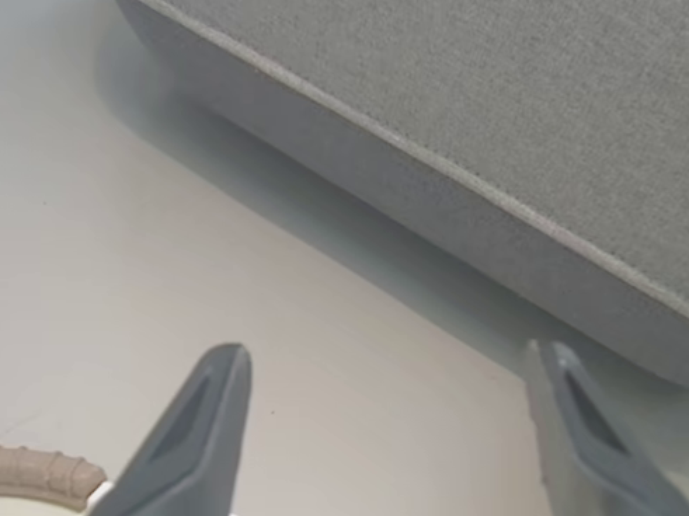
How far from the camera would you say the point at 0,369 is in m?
0.36

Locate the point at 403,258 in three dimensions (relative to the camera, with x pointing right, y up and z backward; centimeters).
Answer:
(4.1, -0.1, -47.1)

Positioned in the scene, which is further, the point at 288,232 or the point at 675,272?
the point at 288,232

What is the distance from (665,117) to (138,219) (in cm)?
31.8

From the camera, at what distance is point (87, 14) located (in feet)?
1.93

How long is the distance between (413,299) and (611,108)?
197 millimetres

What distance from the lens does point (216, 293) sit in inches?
16.60

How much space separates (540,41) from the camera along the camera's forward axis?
0.950 ft

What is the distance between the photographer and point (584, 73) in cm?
28.6

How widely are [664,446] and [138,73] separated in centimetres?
46.7

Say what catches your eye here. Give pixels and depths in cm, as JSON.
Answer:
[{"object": "seat", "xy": [626, 58], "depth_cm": 27.3}]

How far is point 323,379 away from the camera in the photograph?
39.5 centimetres

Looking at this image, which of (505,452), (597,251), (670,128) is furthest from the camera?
(505,452)

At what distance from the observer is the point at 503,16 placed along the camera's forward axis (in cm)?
29.3

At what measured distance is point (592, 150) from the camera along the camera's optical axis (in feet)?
1.00

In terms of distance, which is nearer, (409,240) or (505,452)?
(505,452)

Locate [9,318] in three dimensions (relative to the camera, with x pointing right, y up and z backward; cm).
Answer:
(-18.3, -3.3, -38.5)

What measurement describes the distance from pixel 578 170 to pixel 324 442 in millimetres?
194
